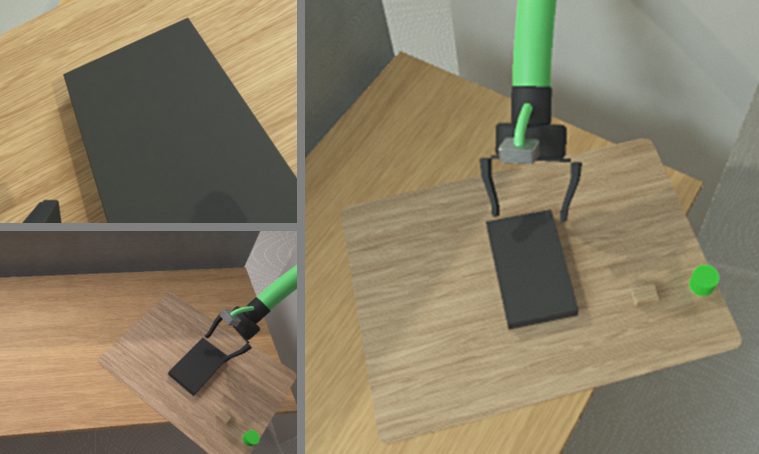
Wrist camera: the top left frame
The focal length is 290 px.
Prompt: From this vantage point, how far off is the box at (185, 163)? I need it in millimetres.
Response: 185 millimetres

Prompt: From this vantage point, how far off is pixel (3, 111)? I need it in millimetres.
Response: 278 millimetres

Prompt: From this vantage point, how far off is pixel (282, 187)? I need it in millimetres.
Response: 163 millimetres

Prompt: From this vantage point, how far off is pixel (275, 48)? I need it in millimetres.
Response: 241 millimetres

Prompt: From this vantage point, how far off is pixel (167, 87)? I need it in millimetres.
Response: 217 millimetres

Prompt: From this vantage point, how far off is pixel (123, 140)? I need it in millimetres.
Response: 204 millimetres

